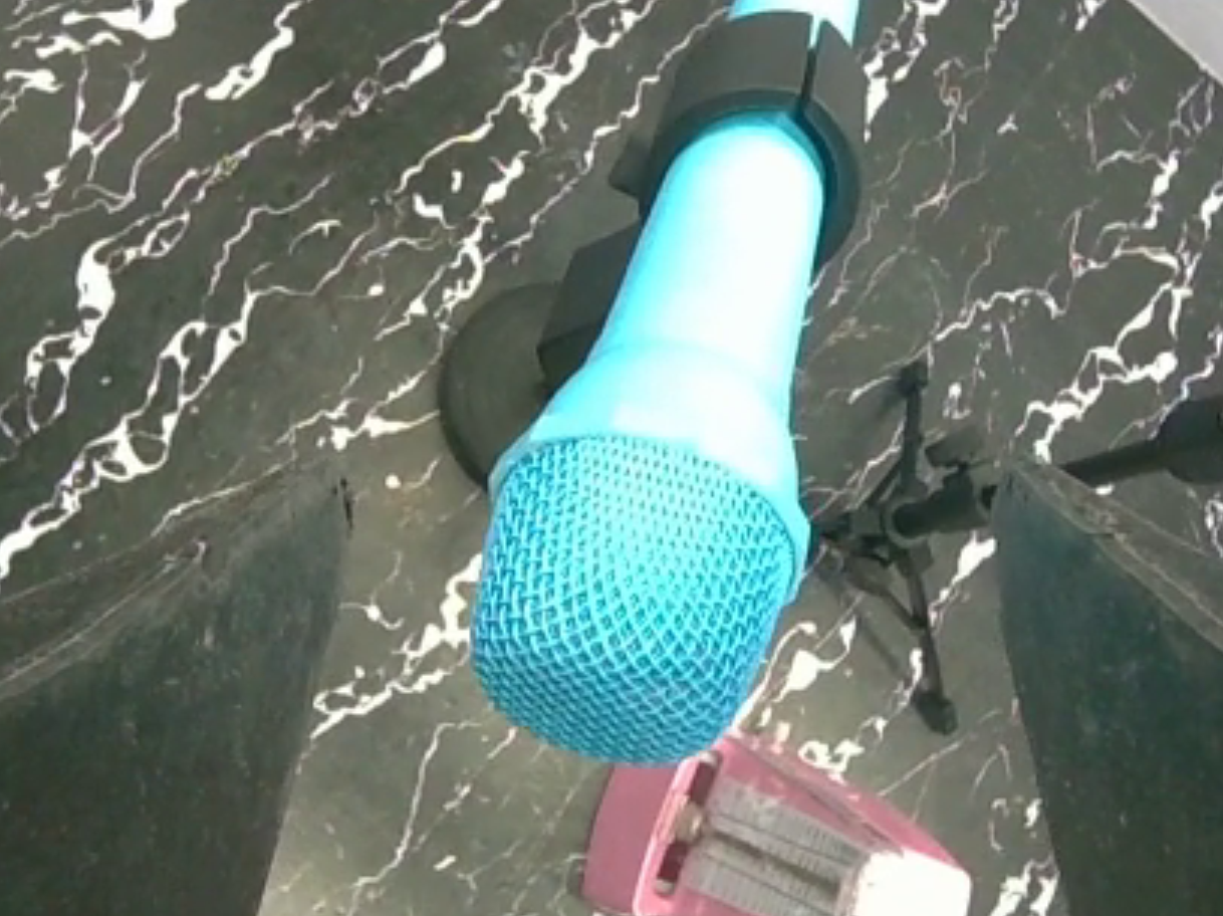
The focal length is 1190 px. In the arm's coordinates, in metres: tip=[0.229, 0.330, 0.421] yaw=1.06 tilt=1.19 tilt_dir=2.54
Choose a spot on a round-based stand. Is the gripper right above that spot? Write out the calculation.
Round-based stand: at (489, 363)
Spot straight below the gripper: (645, 500)
Offset right in the picture: about 0.005 m (as if seen from straight overhead; perspective puts the point's pixel left of the landing spot)
Offset up in the picture: about 0.126 m
Picture right, in the arm's axes = (cos(yaw), sin(yaw)) = (cos(1.06), sin(1.06)) = (0.489, 0.872)
Picture up, in the arm's axes = (-sin(yaw), cos(yaw)) = (-0.872, 0.489)
Move = offset right * picture right + offset up * picture up = 0.005 * (0.489, 0.872) + 0.126 * (-0.872, 0.489) = (-0.107, 0.066) m
New position = tip + move = (0.229, 0.330) + (-0.107, 0.066) = (0.122, 0.396) m
Distance to move = sqrt((-0.107)^2 + 0.066^2) = 0.126 m
Lined up (within 0.02 m)? 0.126 >= 0.02, so no
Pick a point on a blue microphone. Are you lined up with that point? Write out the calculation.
Blue microphone: at (646, 555)
Spot straight below the gripper: (645, 500)
Offset right in the picture: about 0.000 m
Offset up in the picture: about -0.008 m
Picture right, in the arm's axes = (cos(yaw), sin(yaw)) = (cos(1.06), sin(1.06)) = (0.489, 0.872)
Picture up, in the arm's axes = (-sin(yaw), cos(yaw)) = (-0.872, 0.489)
Move = offset right * picture right + offset up * picture up = 0.000 * (0.489, 0.872) + (-0.008) * (-0.872, 0.489) = (0.007, -0.004) m
New position = tip + move = (0.229, 0.330) + (0.007, -0.004) = (0.236, 0.326) m
Distance to move = sqrt(0.007^2 + (-0.004)^2) = 0.008 m
Lined up (within 0.02 m)? 0.008 < 0.02, so yes
